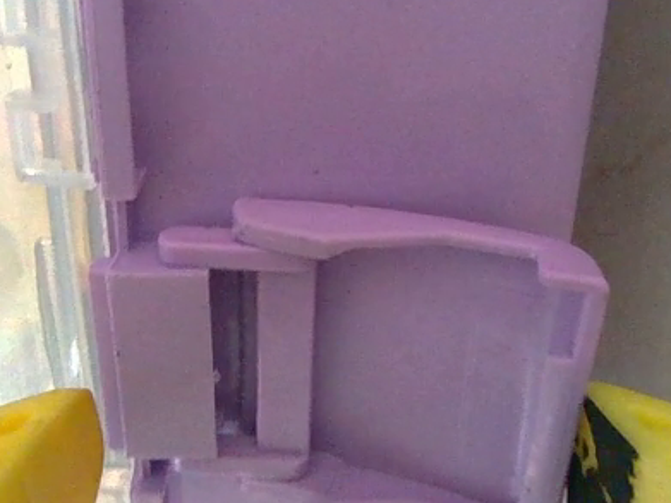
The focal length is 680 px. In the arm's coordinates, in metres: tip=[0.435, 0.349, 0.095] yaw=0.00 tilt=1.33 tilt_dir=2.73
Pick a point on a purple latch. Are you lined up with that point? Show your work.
Purple latch: at (357, 339)
Where the gripper would land if lowered vertically: (325, 423)
Gap right in the picture: about 0.007 m
Gap up in the picture: about 0.014 m
Picture right, in the arm's axes = (cos(yaw), sin(yaw)) = (cos(0.00), sin(0.00)) = (1.000, 0.000)
Picture up, in the arm's axes = (-sin(yaw), cos(yaw)) = (0.000, 1.000)
Move = gap right * picture right + gap up * picture up = 0.007 * (1.000, 0.000) + 0.014 * (0.000, 1.000) = (0.007, 0.014) m
Goal = tip + move = (0.435, 0.349) + (0.007, 0.014) = (0.442, 0.363) m
Distance to move = sqrt(0.007^2 + 0.014^2) = 0.016 m
Lined up (within 0.02 m)? 0.016 < 0.02, so yes
